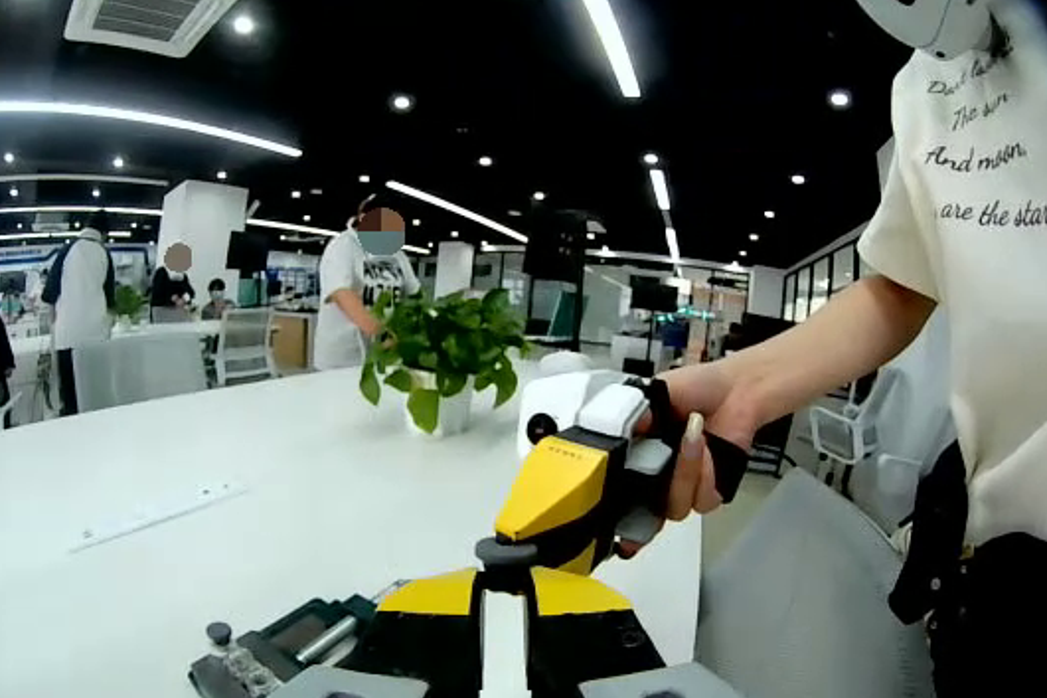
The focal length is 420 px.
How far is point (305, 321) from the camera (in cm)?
398.0
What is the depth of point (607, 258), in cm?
520.2
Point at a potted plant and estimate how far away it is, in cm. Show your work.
Pixel: (437, 350)
Opposite edges: (442, 299), (446, 433)
Size in pixels = √((446 - 442)² + (433 - 299)²) = 134 px
Physical size ≈ 25.2 cm
Distance from the camera = focal length · physical size / size in pixels = 420 · 25.2 / 134 = 79.0 cm
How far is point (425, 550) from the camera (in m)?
0.436
